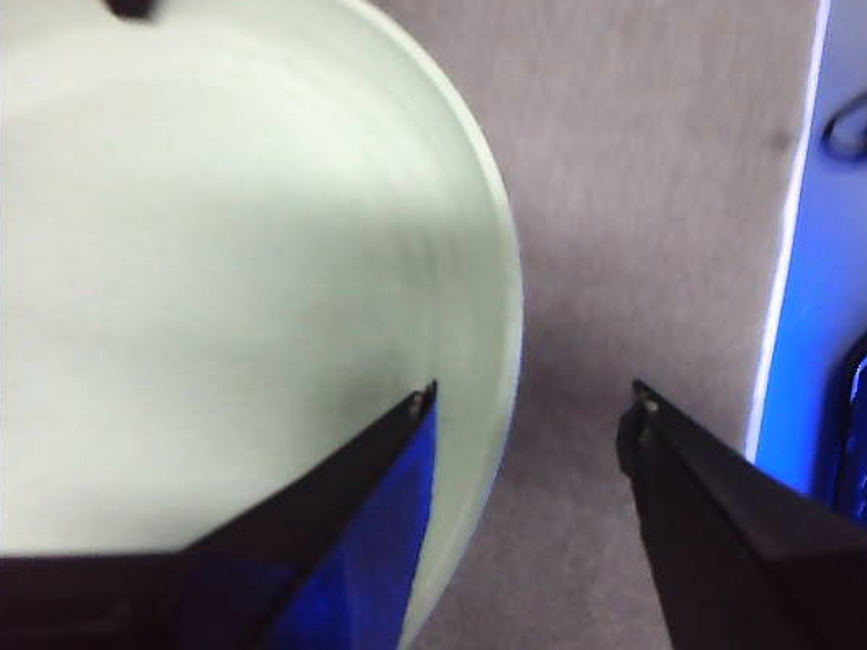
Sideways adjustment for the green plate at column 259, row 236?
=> 7.5 centimeters left to line up with the green plate at column 259, row 236.
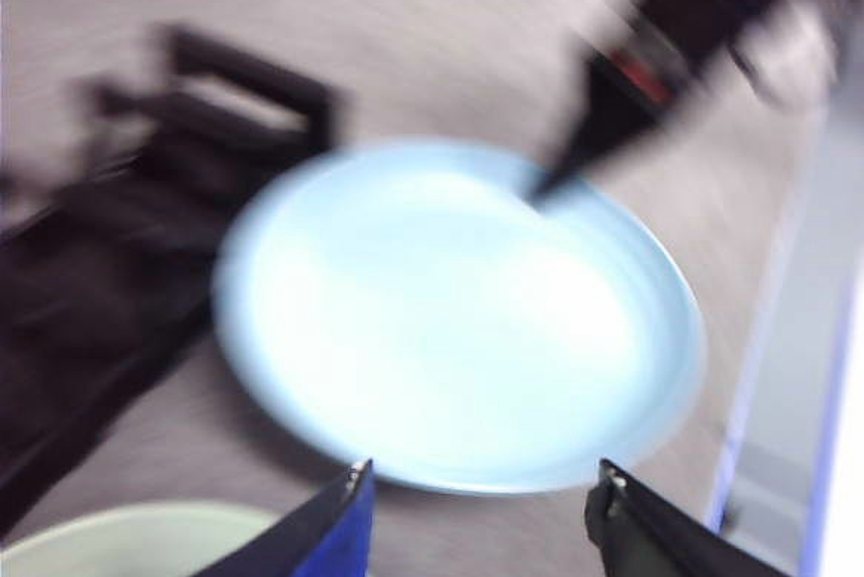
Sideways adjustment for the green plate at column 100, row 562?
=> 15.3 centimeters left to line up with the green plate at column 100, row 562.
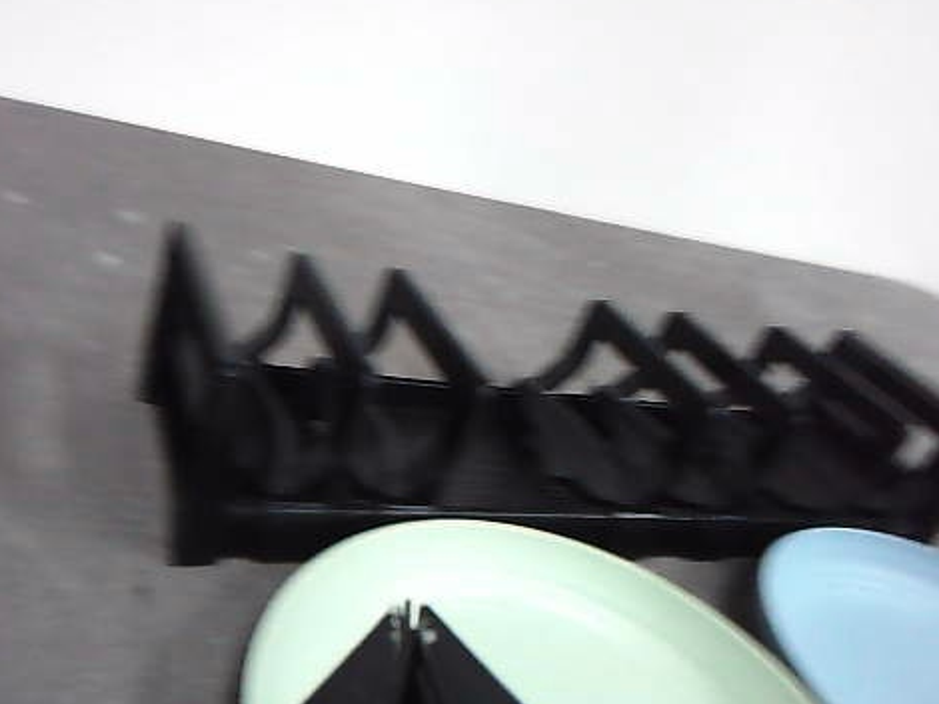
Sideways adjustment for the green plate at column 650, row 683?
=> 8.7 centimeters right to line up with the green plate at column 650, row 683.
